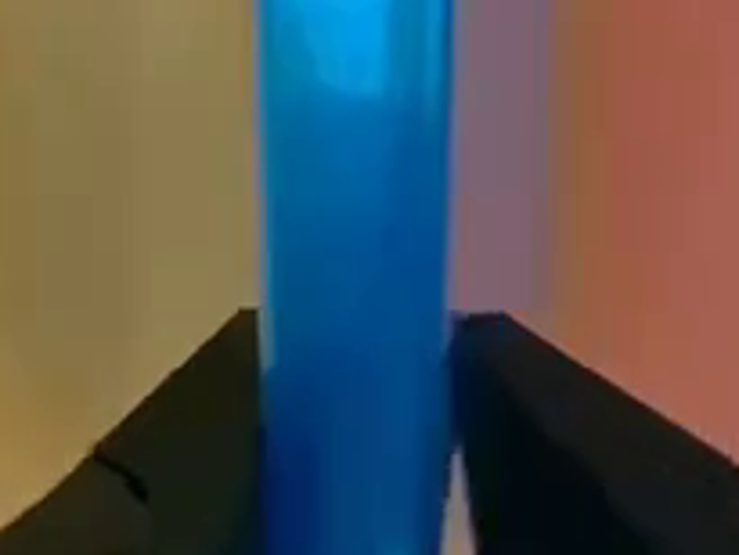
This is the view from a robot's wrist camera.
[request] How much farther away does the spot at pixel [492, 192] sit than the spot at pixel [394, 513]?
[reply] 4.7 inches
[request] Next, the distance between the spot at pixel [394, 513] and the spot at pixel [405, 308].
[reply] 0.6 inches
[request] what depth is the spot at pixel [405, 308] at
[reply] 3.1 inches
[request] What's the distance between the spot at pixel [308, 553] and the spot at pixel [488, 214]?
[reply] 5.0 inches
[request] Is the separation between the spot at pixel [308, 553] and the camera under 1.8 inches? (Y/N)
[reply] N
